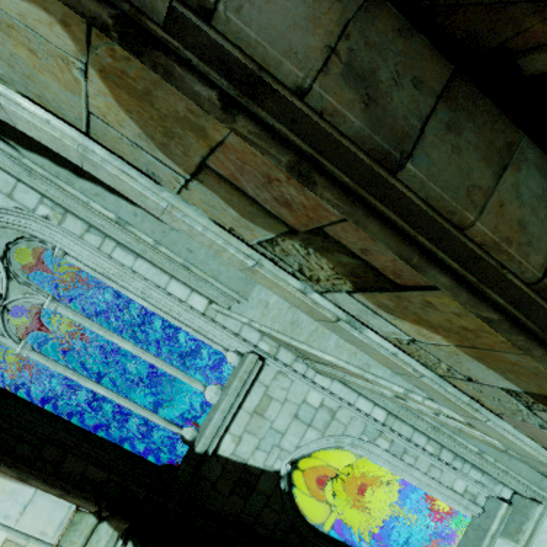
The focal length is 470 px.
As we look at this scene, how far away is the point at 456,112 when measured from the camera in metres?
2.08

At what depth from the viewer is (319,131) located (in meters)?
1.97

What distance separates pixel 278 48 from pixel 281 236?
4.34 feet

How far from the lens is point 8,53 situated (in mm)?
2531

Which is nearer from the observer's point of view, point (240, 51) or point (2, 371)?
point (240, 51)

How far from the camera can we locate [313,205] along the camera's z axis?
2.38m

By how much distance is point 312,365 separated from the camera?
7.83m

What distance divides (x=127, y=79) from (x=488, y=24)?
786 cm

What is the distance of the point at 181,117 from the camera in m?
2.23

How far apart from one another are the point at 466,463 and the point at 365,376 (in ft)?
16.0

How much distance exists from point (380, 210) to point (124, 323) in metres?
13.8

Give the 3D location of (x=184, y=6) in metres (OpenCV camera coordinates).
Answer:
(-0.32, -0.90, 1.72)

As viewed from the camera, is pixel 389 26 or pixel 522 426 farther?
pixel 522 426

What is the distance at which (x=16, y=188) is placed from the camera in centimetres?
632

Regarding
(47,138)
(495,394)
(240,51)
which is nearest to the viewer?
(240,51)

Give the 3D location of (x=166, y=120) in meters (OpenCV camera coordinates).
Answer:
(-0.53, -0.73, 2.33)

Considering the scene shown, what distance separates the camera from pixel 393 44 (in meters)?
1.97

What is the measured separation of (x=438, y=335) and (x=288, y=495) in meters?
5.92

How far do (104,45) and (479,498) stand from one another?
34.5 feet

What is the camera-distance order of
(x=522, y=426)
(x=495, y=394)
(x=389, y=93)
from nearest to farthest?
(x=389, y=93), (x=495, y=394), (x=522, y=426)

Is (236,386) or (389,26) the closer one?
(389,26)

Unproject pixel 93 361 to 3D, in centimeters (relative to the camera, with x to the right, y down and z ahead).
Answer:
(-457, 224, 1110)

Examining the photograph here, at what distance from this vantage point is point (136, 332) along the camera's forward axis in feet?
48.6
